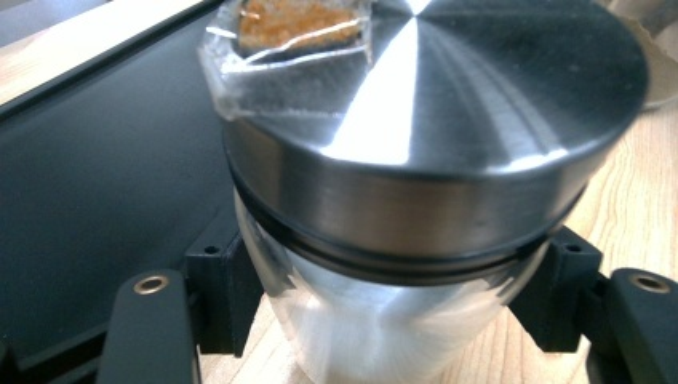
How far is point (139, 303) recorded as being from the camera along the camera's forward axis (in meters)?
0.064

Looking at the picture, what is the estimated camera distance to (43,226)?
204 millimetres

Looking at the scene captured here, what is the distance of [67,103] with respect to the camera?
27.7 centimetres

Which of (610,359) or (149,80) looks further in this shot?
(149,80)

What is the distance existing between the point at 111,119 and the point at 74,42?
0.169 m

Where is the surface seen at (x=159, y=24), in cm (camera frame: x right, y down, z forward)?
(-17.8, -16.6, 34.1)

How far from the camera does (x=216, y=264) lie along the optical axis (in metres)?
0.072

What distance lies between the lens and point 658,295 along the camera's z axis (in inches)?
2.46

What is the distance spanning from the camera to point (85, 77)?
0.299 meters

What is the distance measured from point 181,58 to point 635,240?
0.361 m

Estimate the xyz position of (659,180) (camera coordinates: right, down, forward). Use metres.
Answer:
(0.189, -0.007, 0.203)

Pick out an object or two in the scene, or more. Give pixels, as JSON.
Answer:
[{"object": "jar", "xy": [416, 160]}]

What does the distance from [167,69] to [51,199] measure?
0.146 metres

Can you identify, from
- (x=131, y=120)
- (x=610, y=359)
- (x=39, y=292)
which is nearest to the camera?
(x=610, y=359)

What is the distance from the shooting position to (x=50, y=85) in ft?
0.924

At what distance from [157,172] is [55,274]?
0.080 m

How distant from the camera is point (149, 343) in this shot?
5.5 cm

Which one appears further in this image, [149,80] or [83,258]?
[149,80]
